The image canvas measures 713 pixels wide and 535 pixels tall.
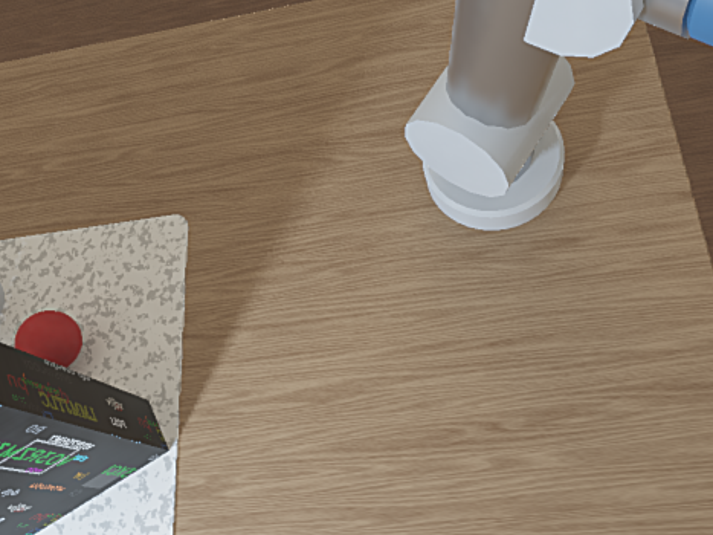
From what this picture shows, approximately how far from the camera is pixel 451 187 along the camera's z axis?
0.614 metres

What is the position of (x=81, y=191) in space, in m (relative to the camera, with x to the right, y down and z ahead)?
(-0.287, -0.079, 0.739)

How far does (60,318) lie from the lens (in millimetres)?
636

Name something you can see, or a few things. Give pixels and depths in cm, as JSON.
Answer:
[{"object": "ball", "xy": [51, 337], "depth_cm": 62.3}]

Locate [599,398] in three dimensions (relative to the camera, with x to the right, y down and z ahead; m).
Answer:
(0.190, 0.102, 0.562)

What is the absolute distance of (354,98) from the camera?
27.93 inches

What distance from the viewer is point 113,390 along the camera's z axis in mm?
577

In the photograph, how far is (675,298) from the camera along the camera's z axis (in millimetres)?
576

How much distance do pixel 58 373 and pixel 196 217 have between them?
23.6cm

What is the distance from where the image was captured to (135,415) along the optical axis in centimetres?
59.0

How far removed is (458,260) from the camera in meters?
0.626

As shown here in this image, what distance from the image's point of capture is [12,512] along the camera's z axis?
553 mm
